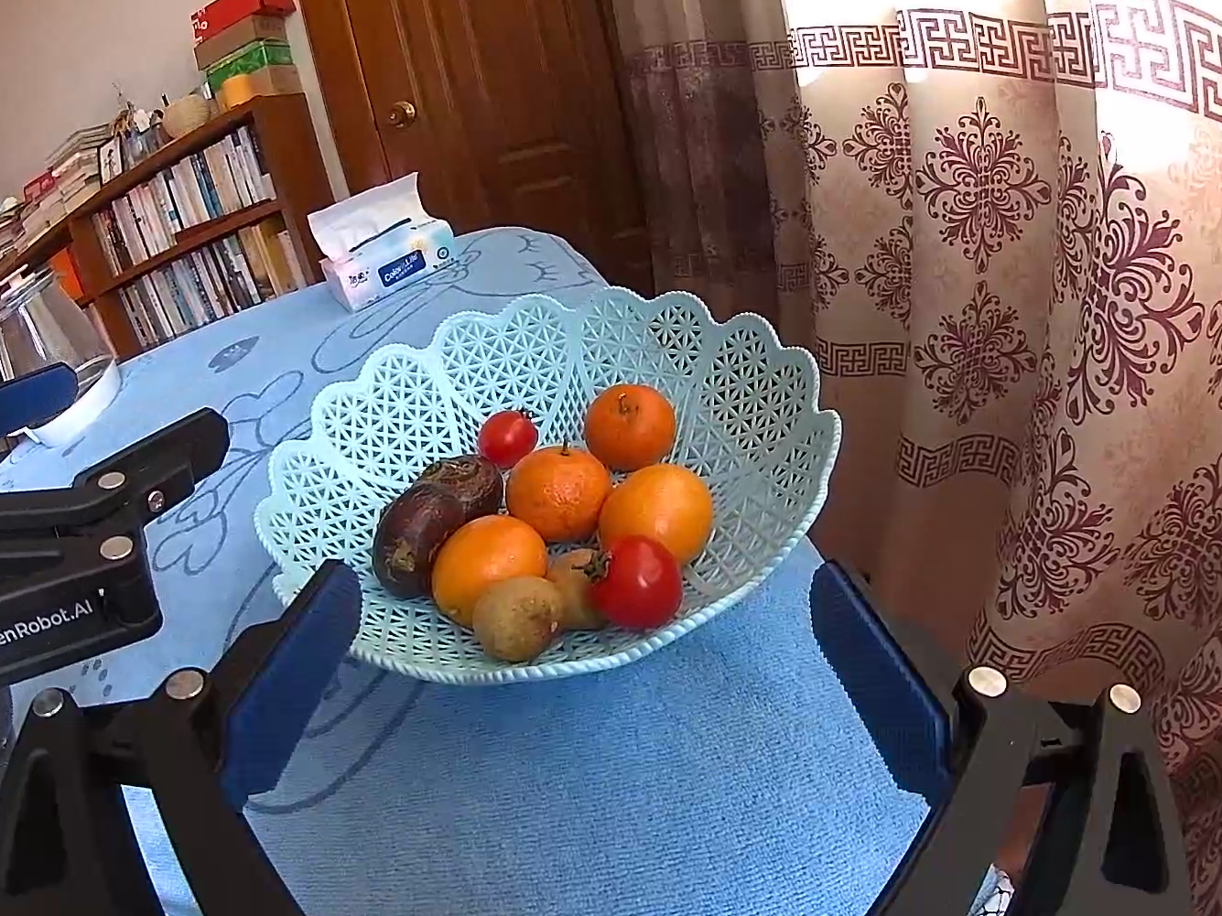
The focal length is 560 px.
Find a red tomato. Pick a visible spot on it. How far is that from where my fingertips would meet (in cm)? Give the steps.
Where the fingertips would meet: pixel (585, 562), depth ≈ 12.9 cm
Red tomato: pixel (634, 582), depth ≈ 15.1 cm
Ahead = object depth - fingertip depth = 15.1 - 12.9 = 2.2 cm
Right of the fingertips ≈ 1.4 cm
Down from the fingertips ≈ 1.2 cm
Distance = √(ahead² + right² + down²) = √(2.2² + 1.4² + 1.2²) = 2.9 cm
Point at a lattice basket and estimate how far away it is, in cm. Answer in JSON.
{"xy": [757, 437], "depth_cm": 21.5}
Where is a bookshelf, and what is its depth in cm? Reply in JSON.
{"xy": [278, 123], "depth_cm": 109.1}
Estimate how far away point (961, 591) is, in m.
0.548
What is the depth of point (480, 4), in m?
1.105
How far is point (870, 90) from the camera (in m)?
0.488
